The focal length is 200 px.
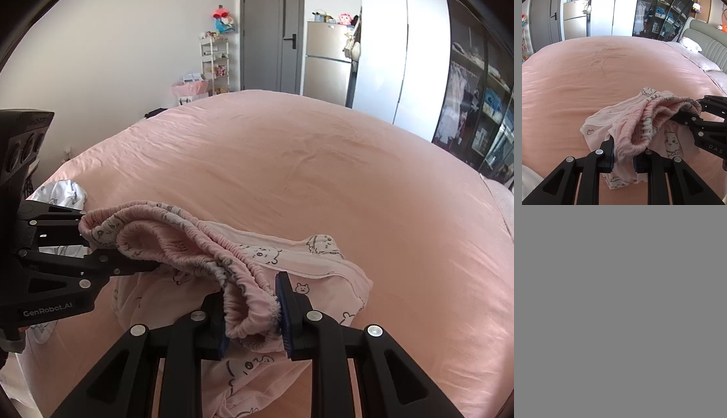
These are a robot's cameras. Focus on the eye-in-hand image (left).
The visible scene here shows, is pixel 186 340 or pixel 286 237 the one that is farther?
pixel 286 237

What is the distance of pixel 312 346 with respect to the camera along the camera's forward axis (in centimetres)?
6.2

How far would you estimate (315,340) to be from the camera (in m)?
0.06

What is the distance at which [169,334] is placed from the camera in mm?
65

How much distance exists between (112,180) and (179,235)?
0.29m

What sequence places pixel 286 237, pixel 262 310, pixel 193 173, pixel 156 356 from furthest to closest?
pixel 193 173 > pixel 286 237 > pixel 262 310 > pixel 156 356

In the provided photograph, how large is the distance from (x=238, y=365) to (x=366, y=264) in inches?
6.34

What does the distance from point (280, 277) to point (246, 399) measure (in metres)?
0.10

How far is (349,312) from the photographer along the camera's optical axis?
12.7 cm

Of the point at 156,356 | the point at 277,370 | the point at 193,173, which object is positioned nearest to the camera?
the point at 156,356

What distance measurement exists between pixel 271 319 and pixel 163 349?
0.05 m

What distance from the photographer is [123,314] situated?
12.4cm

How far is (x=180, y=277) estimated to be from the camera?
142mm

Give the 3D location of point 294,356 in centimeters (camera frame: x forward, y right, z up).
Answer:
(6.3, 1.5, -5.7)

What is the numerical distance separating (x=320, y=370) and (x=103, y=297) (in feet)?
0.69

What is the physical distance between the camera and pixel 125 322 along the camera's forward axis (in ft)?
0.40

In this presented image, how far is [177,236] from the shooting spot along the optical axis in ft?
0.37

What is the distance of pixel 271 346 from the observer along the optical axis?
8.8 cm

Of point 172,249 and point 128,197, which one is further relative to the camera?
point 128,197

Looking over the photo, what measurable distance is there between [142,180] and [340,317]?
321 millimetres

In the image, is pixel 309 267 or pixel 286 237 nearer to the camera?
pixel 309 267

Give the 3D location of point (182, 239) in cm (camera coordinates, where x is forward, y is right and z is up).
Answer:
(11.3, -4.3, -1.8)

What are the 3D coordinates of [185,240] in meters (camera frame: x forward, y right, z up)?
(0.113, -0.042, -0.018)
